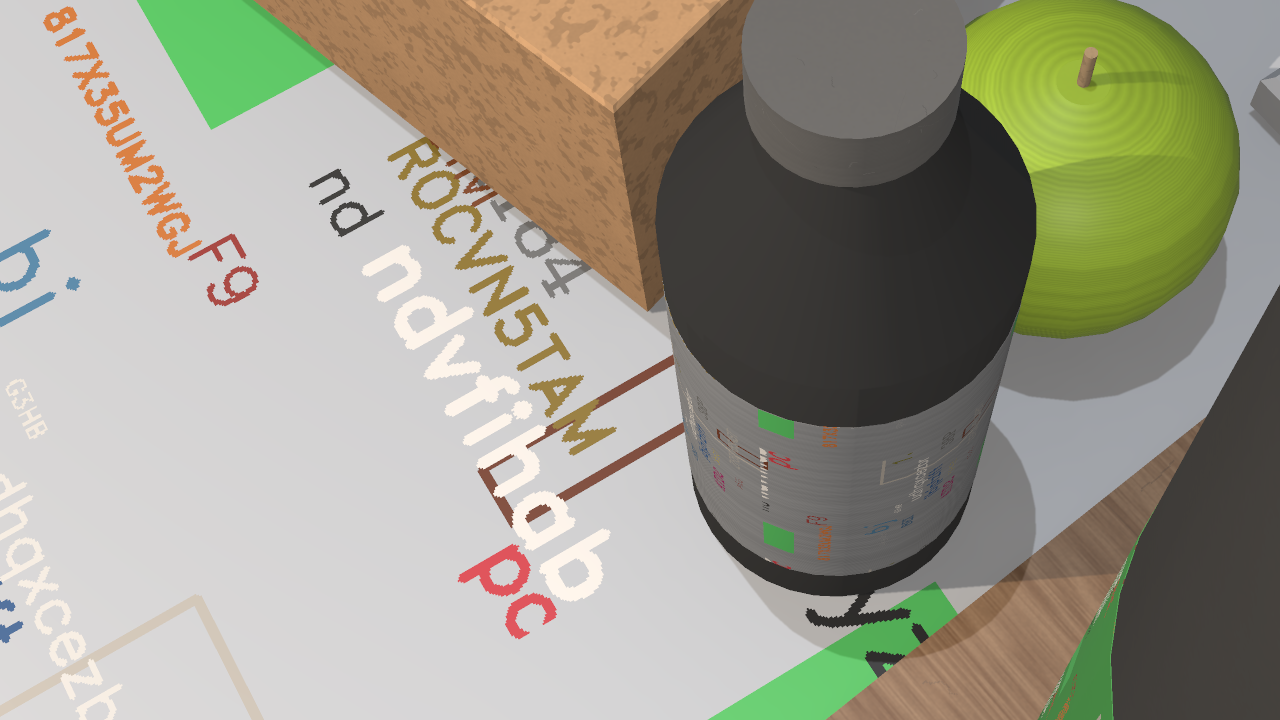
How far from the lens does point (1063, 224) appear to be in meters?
0.35

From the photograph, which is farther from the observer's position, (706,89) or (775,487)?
(706,89)

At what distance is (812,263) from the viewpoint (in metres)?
0.26

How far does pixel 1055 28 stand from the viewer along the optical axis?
0.36 meters

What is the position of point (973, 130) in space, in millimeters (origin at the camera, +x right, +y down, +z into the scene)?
(49, -34, 269)

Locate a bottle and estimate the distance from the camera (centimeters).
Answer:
(842, 290), 26.6 centimeters

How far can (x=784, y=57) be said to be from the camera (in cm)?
24.4

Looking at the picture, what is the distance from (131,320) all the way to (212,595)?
0.07 m

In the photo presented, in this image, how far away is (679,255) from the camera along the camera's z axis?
28.3 cm

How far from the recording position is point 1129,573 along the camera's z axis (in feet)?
0.70

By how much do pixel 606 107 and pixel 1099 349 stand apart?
13.2cm

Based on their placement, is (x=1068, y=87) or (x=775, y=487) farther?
(x=1068, y=87)

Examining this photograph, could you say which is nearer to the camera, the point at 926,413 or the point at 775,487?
the point at 926,413

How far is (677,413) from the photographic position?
398mm

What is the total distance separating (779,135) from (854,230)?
21 mm

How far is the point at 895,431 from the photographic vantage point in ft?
0.97

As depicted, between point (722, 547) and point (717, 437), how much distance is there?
68 mm

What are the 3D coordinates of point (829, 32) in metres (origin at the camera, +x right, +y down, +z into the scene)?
(0.025, -0.044, 0.246)
